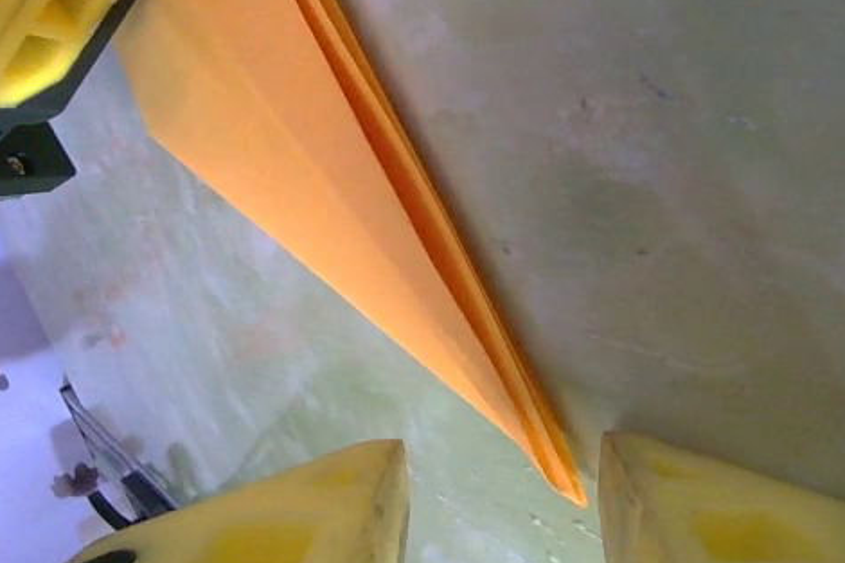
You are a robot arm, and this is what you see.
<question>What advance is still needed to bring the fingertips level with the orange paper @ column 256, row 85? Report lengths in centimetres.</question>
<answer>5.3 centimetres</answer>
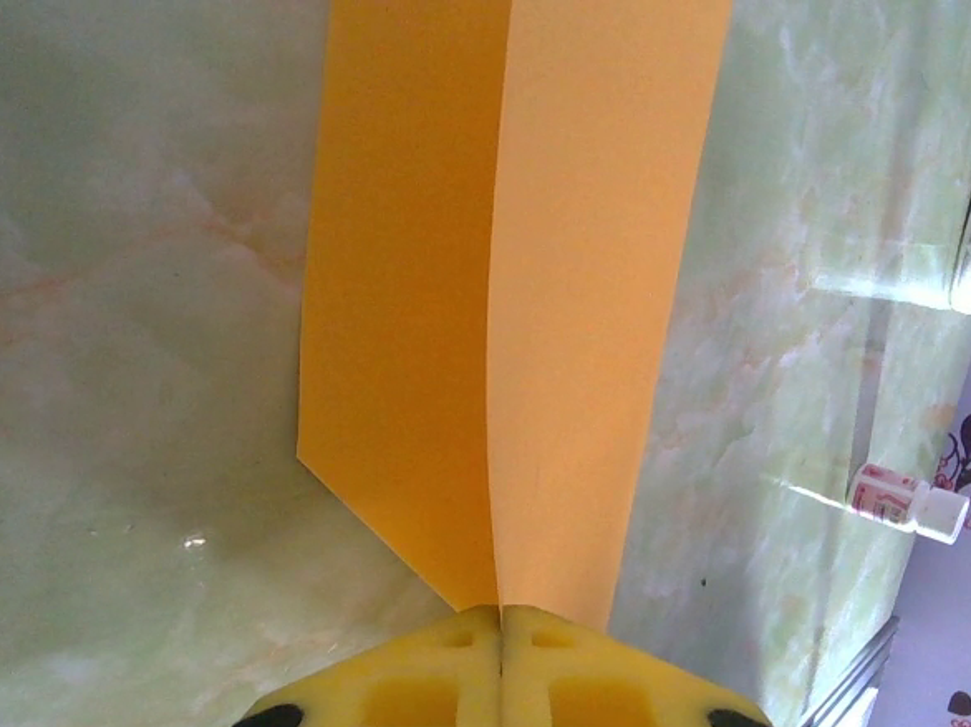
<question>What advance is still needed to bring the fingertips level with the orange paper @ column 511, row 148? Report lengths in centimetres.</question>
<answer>3.7 centimetres</answer>
